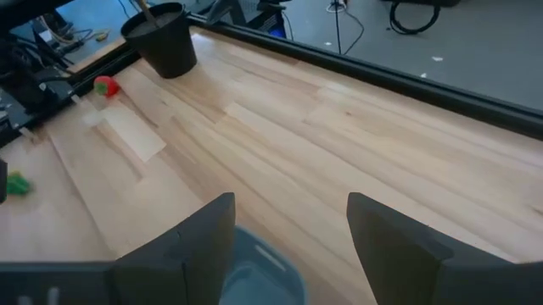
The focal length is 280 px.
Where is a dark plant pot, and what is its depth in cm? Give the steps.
Pixel: (163, 42)
Opposite edges: (141, 56), (188, 25)
Size in pixels = √((188 − 141)² + (56 − 25)²) = 56 px
True size ≈ 9.9 cm
Distance = focal length × true size ÷ size in pixels = 280 × 9.9 ÷ 56 = 49.5 cm
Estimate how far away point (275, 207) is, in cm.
30.1
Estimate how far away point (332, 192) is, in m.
0.30
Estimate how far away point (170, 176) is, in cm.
36.8
